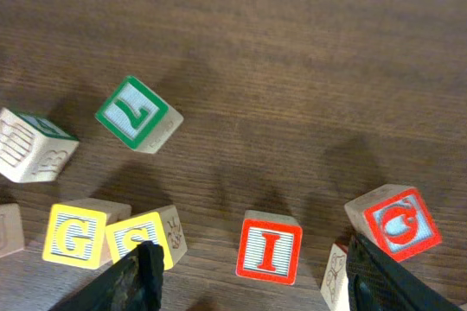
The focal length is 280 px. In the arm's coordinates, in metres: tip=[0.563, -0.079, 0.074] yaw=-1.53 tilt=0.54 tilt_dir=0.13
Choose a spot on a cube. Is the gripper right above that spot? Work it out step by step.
Cube: pixel (272, 230)
Spot straight below the gripper: (247, 230)
Error right in the picture ≈ 0.013 m
Error up in the picture ≈ 0.000 m
Picture right, in the arm's axes = (cos(yaw), sin(yaw)) = (cos(-1.53), sin(-1.53)) = (0.041, -0.999)
Picture up, in the arm's axes = (-sin(yaw), cos(yaw)) = (0.999, 0.041)
Move = error right × picture right + error up × picture up = 0.013 × (0.041, -0.999) + 0.000 × (0.999, 0.041) = (0.001, -0.013) m
Goal = tip + move = (0.563, -0.079) + (0.001, -0.013) = (0.564, -0.092) m
Length of the move = √(0.001² + (-0.013)²) = 0.013 m
Lined up (within 0.02 m)? 0.013 < 0.02, so yes
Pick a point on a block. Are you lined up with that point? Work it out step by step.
Block: pixel (26, 147)
Spot straight below the gripper: (247, 230)
Error right in the picture ≈ -0.120 m
Error up in the picture ≈ 0.042 m
Picture right, in the arm's axes = (cos(yaw), sin(yaw)) = (cos(-1.53), sin(-1.53)) = (0.041, -0.999)
Picture up, in the arm's axes = (-sin(yaw), cos(yaw)) = (0.999, 0.041)
Move = error right × picture right + error up × picture up = -0.120 × (0.041, -0.999) + 0.042 × (0.999, 0.041) = (0.037, 0.122) m
Goal = tip + move = (0.563, -0.079) + (0.037, 0.122) = (0.600, 0.043) m
Length of the move = √(0.037² + 0.122²) = 0.127 m
Lined up (within 0.02 m)? 0.127 ≥ 0.02, so no
